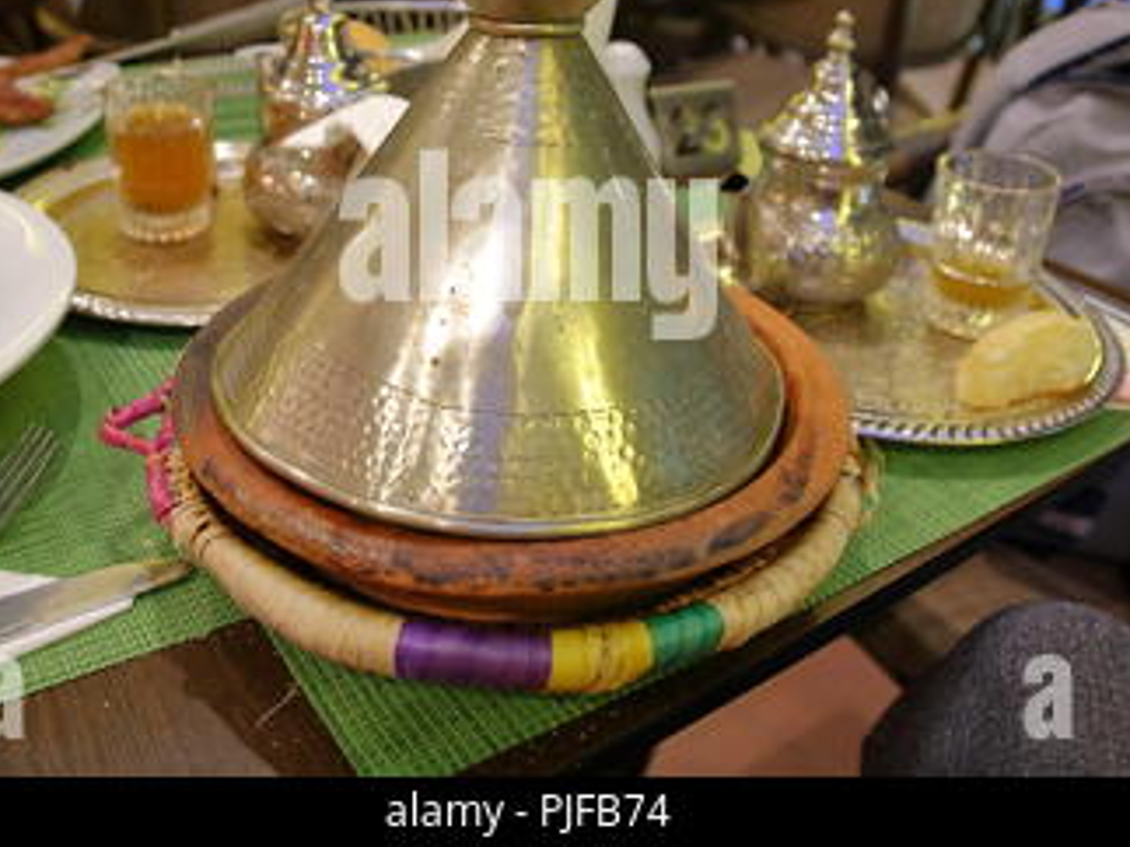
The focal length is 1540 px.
Which has the larger distance to the camera, the small metal sugar pot at (823, 190) or the colorful woven trivet at (495, 645)? -> the small metal sugar pot
Of the two, the brass tray at (928, 362) and the brass tagine lid at (502, 295), which is closest to the camera? -> the brass tagine lid
What's the spatial distance between the colorful woven trivet at (495, 645) and the brass tagine lid at (502, 295)? -> 13.1 centimetres
How long is the small metal sugar pot at (823, 190) in actual size? -> 16.9 centimetres
length the colorful woven trivet at (495, 645) please -> 23.5 centimetres
